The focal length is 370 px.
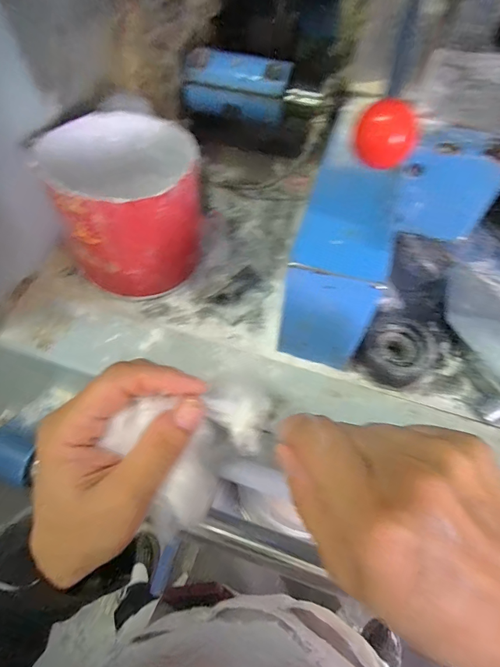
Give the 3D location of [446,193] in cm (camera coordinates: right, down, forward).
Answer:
(14.5, -10.3, 27.1)

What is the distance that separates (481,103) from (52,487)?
37.0 cm

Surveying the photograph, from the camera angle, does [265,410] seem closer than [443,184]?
Yes

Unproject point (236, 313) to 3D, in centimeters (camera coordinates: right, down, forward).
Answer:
(-1.0, -1.5, 27.9)

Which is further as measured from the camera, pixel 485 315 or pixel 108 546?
pixel 485 315

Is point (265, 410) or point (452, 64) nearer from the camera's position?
point (265, 410)

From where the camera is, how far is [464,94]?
27.7 cm

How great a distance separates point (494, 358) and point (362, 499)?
0.556 ft

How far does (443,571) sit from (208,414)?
11.5 centimetres

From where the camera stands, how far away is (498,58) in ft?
1.01

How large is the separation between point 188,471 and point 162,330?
0.11 metres

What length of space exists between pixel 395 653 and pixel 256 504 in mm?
1146

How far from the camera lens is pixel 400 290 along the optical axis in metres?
0.30

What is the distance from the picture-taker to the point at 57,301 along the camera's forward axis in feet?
0.92

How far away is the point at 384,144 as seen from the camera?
0.14 metres

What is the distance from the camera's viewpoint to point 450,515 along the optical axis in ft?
0.41

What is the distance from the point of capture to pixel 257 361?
0.845 feet

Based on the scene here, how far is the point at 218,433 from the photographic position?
196 mm

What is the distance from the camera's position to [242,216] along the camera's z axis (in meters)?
0.34

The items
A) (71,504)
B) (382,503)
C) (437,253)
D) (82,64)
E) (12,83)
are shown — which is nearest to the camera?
(382,503)

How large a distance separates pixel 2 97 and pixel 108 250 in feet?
0.39

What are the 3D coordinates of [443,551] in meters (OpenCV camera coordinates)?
(0.064, 0.072, 0.121)

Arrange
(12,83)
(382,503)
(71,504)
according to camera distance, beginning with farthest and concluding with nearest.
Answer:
(12,83) > (71,504) > (382,503)
